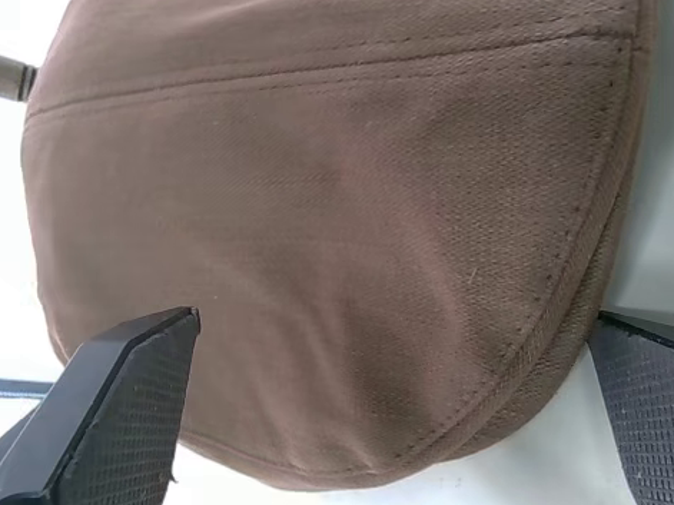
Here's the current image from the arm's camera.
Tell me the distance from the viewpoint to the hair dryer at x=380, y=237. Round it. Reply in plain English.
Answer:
This photo doesn't show any hair dryer.
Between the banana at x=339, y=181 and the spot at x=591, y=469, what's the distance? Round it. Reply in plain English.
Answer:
I don't see any banana in this image.
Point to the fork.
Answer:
I don't see the fork anywhere in the frame.
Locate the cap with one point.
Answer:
x=341, y=196
